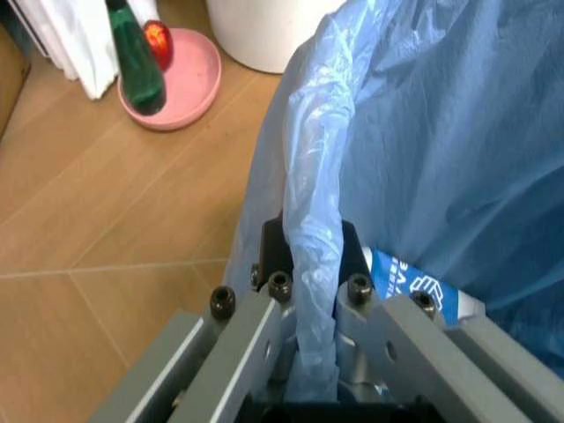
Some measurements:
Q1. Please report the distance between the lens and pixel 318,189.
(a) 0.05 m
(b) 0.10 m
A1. b

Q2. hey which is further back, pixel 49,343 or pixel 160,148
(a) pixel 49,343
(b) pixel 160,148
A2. b

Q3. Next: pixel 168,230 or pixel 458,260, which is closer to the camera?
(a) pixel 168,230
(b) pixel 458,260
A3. b

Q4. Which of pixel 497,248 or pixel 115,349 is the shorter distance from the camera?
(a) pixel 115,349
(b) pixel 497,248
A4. b

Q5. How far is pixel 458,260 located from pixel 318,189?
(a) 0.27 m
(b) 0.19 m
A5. b

